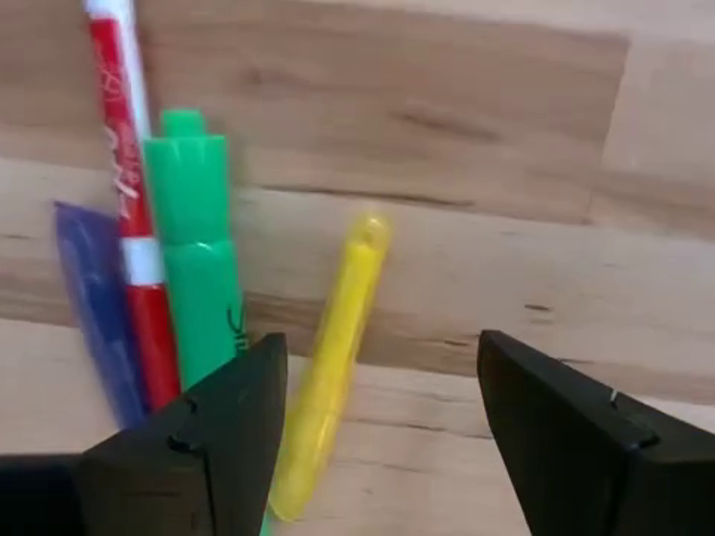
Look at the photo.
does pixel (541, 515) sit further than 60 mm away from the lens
yes
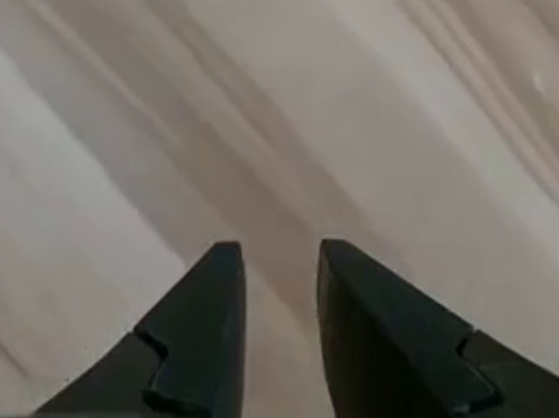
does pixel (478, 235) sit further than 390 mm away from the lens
no
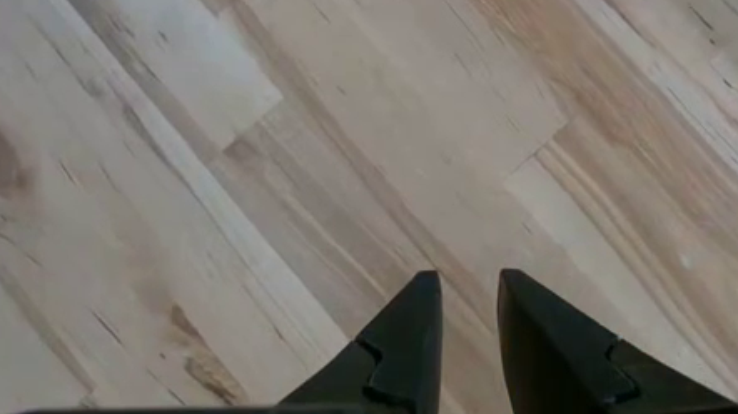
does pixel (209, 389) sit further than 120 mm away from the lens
yes
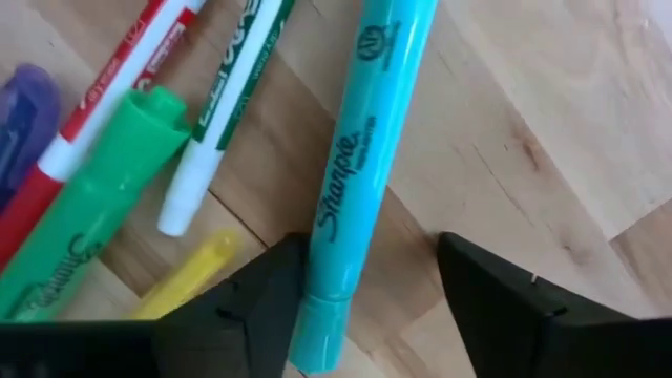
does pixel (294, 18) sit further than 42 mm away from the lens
yes
